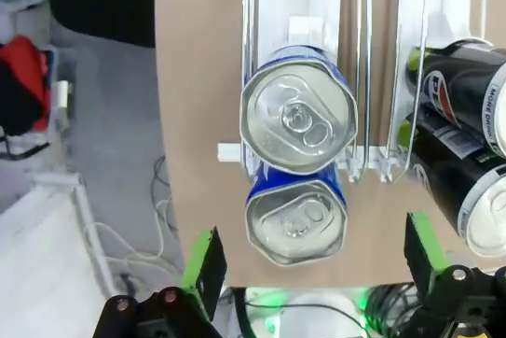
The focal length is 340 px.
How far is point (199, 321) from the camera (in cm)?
8.7
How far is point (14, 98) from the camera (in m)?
0.912
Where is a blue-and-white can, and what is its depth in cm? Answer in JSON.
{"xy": [296, 216], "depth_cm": 15.6}
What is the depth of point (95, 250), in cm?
135.3
